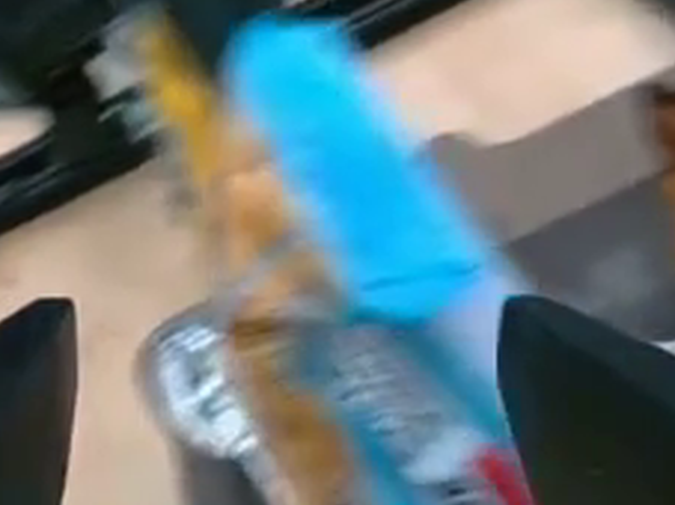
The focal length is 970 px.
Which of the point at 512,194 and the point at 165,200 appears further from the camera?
the point at 165,200

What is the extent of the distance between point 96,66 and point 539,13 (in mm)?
303

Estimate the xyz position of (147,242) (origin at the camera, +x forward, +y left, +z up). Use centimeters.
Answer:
(62.9, 12.7, 0.7)

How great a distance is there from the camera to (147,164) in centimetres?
68.8

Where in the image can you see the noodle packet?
[382, 384]

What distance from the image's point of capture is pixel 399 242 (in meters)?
0.132

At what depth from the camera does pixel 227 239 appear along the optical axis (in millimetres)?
136

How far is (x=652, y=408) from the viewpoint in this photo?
0.083 meters

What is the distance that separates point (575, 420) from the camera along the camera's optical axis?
95 mm

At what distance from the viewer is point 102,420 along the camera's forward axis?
53.5cm

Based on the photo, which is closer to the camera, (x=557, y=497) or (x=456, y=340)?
(x=557, y=497)

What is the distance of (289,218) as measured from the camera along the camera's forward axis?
13.2 cm

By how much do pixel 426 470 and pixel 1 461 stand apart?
0.069m

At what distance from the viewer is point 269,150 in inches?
5.44

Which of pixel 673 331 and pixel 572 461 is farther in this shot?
pixel 673 331

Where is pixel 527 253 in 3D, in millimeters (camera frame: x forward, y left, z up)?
(509, -94, 0)

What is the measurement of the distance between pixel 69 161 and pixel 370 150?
1.900 ft

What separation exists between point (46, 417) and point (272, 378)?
48 millimetres
